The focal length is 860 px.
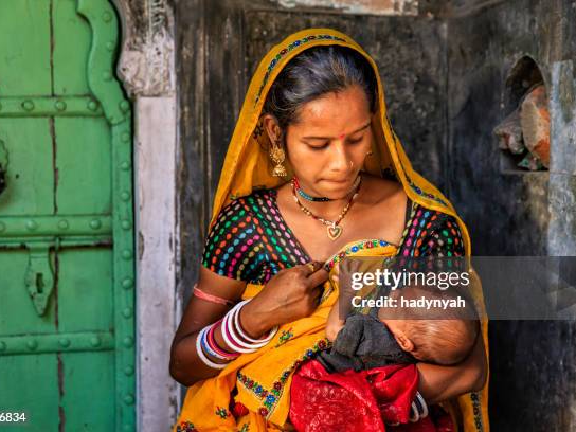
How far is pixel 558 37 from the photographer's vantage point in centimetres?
241

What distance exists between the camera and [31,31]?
2883 mm

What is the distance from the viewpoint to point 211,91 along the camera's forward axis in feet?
9.52

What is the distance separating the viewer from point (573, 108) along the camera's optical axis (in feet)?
7.65

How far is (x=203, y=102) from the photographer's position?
2.90 m

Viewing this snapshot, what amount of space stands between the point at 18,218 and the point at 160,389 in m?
0.77

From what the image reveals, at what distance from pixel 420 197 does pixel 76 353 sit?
1.44 meters

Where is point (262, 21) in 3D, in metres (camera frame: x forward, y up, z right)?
(2.93, 0.66, -0.09)

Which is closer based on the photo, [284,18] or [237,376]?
[237,376]

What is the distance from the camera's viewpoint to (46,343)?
3.00 meters

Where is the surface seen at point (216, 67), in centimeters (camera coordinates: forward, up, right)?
(289, 50, -24)

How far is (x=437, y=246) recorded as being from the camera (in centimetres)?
227

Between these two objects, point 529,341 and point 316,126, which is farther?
point 529,341

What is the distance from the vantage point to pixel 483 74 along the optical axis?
9.50 ft

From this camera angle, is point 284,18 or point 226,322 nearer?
point 226,322

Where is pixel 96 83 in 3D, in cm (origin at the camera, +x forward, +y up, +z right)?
(291, 45, -65)

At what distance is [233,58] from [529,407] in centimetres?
146

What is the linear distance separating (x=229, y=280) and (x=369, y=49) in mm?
1125

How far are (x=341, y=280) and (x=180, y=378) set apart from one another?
55 cm

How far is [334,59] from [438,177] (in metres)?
1.15

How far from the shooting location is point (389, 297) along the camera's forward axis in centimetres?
205
